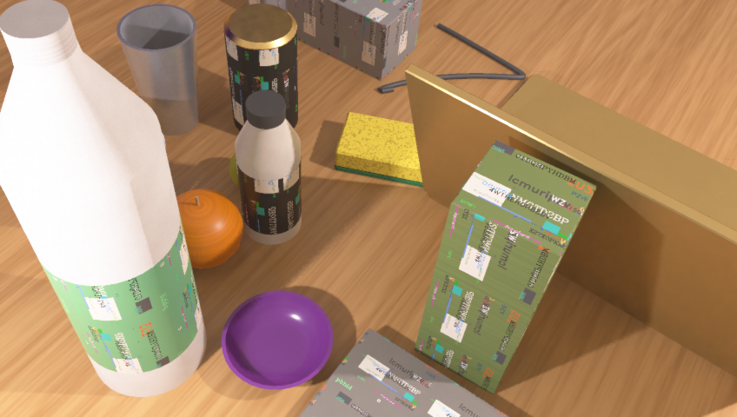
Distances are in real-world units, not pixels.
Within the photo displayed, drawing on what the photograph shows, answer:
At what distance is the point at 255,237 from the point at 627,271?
31.3cm

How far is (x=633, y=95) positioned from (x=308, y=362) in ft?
1.610

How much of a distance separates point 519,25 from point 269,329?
0.509 m

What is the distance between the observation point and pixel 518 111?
2.458 ft

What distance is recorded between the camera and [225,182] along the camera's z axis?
67.5 centimetres

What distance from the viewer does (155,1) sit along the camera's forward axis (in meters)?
0.846

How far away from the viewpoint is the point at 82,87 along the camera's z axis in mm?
342

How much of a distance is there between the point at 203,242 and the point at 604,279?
0.328 meters

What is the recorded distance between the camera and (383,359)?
552mm

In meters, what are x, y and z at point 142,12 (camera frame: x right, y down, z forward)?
(-0.210, -0.182, 0.654)

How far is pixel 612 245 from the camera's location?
0.518m

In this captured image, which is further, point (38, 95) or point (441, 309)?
point (441, 309)

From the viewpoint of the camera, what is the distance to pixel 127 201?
1.231 ft

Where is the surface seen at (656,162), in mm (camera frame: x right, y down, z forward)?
(292, -46, 715)

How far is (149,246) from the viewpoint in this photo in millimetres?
412

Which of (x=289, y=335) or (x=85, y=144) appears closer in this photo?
(x=85, y=144)

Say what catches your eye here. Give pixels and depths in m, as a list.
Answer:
- bowl [277,340]: 0.569 m
- laptop [624,215]: 0.468 m

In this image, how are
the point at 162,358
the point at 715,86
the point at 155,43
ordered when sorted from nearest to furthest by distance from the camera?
the point at 162,358 < the point at 155,43 < the point at 715,86
